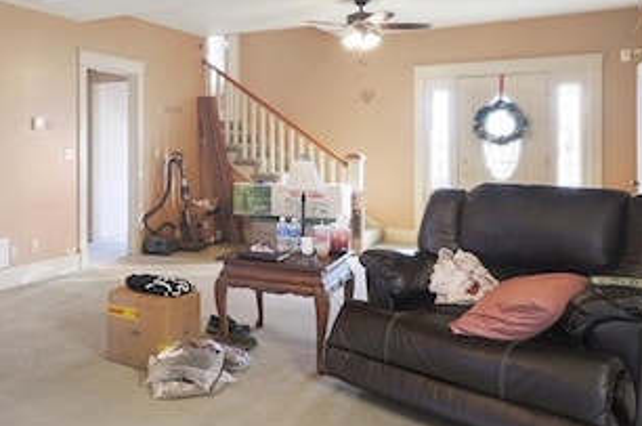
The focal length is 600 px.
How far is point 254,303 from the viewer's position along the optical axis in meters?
4.78

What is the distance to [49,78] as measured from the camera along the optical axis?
16.7 feet

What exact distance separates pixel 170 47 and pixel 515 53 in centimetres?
408

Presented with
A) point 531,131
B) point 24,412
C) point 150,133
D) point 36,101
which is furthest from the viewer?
point 531,131

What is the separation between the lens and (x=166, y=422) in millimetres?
2712

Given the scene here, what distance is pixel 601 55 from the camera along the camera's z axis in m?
7.44

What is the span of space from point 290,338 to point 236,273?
694mm

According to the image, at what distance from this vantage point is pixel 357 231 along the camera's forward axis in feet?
23.5

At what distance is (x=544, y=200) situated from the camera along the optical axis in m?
3.41

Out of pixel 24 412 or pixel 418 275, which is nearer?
pixel 24 412

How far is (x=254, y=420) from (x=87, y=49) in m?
4.20

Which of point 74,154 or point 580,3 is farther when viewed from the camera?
point 580,3

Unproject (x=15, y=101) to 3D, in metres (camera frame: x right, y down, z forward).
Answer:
(-2.65, -0.95, 4.76)

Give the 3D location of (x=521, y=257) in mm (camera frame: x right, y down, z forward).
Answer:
(953, 195, 3386)

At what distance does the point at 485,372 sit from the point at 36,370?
7.29 feet

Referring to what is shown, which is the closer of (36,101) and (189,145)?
(36,101)

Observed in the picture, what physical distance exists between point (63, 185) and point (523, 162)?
533 centimetres

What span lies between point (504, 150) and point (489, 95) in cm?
68

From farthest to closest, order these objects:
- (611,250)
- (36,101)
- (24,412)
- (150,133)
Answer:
(150,133) → (36,101) → (611,250) → (24,412)

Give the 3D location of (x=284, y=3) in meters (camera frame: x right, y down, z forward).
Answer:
(-0.38, -2.15, 6.05)

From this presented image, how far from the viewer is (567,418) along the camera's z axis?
8.39 feet

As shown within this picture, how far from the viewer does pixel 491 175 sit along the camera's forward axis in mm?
7923

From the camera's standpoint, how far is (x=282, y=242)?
3816 millimetres
